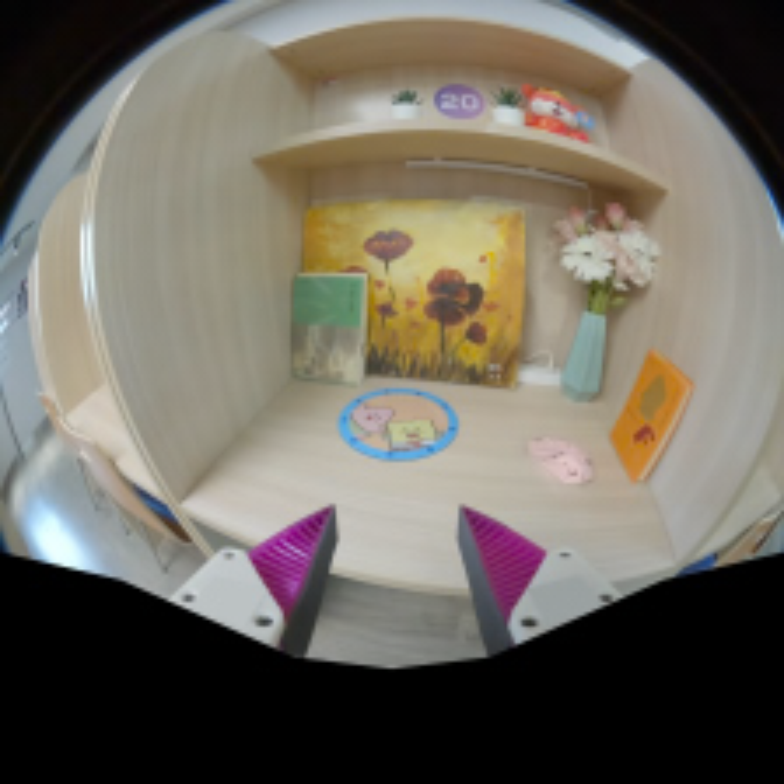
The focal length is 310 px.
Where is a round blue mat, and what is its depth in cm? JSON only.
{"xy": [362, 404], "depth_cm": 60.5}
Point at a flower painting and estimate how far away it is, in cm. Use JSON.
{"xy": [421, 288], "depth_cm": 61.8}
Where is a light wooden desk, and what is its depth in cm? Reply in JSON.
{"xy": [281, 474], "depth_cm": 43.7}
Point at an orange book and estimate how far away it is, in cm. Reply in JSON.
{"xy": [652, 414], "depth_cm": 34.9}
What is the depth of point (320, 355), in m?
0.669
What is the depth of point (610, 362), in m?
0.567
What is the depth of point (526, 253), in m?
0.595
